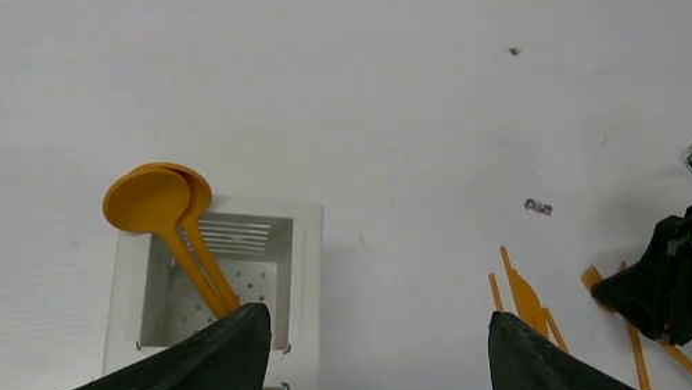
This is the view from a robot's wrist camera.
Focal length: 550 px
- remaining end effector advance to the spoon located at (146,200) (millimetres): 108
- the spoon located at (146,200) left-right offset from the fingertips (millimetres; positive means right): -119
